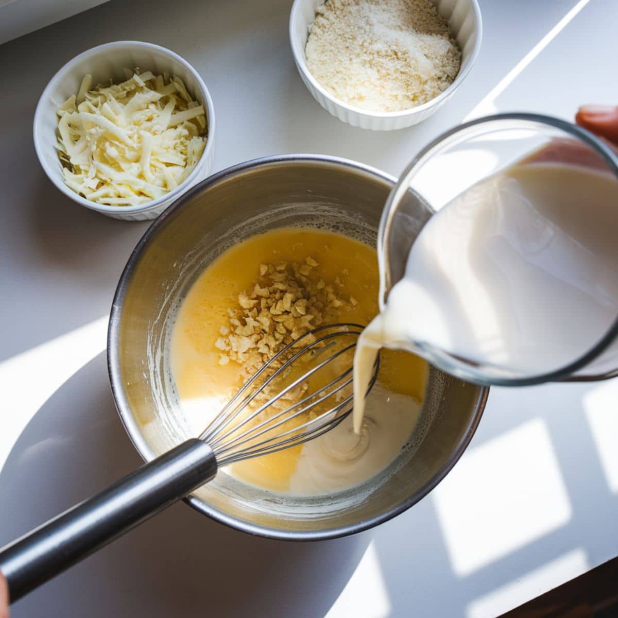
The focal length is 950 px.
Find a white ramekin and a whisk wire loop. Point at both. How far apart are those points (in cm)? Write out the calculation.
White ramekin: at (102, 73), depth: about 55.0 cm
Whisk wire loop: at (266, 428), depth: about 54.3 cm
Difference across the image: about 22.7 cm
Depth difference = 55.0 - 54.3 = 0.7 cm
Straight-line distance = sqrt(difference across the image^2 + depth difference^2) = sqrt(22.7^2 + 0.7^2) = 22.7 cm
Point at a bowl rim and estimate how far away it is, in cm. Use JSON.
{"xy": [132, 419], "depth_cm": 47.8}
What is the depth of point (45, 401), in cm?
55.2
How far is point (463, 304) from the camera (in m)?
0.413
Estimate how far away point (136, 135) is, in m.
0.532
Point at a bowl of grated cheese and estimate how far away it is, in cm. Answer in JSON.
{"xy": [126, 130], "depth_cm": 53.4}
